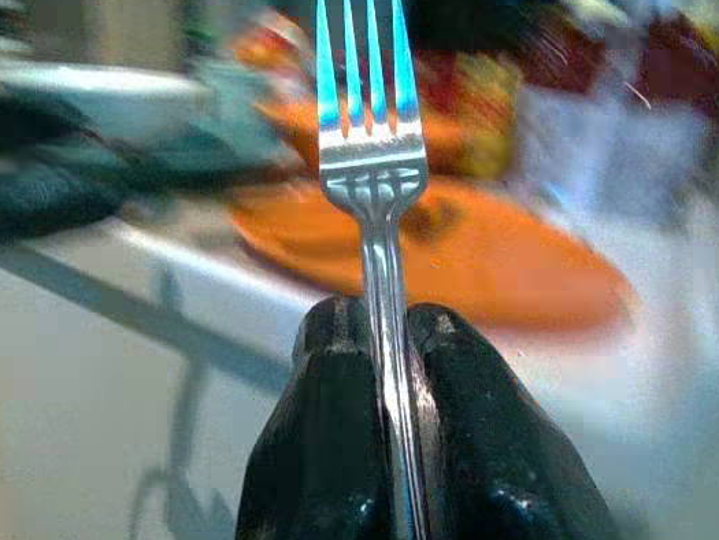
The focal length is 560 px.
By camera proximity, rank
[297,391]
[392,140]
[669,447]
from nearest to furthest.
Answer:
[297,391] → [392,140] → [669,447]

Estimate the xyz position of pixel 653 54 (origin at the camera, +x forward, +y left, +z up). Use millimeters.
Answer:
(466, -241, 176)

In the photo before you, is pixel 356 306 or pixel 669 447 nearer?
pixel 356 306

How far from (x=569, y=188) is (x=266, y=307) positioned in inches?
13.91

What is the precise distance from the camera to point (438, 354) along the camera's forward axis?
77 millimetres

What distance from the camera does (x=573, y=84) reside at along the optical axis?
1.635ft

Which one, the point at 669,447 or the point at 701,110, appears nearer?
the point at 669,447

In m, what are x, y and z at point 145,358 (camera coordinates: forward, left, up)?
(0.355, 0.139, -0.058)

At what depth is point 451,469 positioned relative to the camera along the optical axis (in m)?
0.062

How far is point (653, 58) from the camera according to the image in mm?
466

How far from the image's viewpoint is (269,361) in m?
0.282

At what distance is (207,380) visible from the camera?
0.325m

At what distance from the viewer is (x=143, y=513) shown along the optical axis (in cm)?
41.9

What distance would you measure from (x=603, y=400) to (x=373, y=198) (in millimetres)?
147

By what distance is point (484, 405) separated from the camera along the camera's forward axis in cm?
6.6

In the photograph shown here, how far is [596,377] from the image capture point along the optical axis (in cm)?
22.8

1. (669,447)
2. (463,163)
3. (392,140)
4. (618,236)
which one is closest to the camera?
(392,140)

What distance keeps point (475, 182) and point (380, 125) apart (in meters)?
0.469

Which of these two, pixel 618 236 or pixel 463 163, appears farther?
pixel 463 163

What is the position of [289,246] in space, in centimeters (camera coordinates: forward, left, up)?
(30.0, 3.8, 1.3)

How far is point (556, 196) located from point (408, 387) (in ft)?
1.579

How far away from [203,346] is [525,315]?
17.6cm

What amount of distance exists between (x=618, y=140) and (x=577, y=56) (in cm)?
8.3
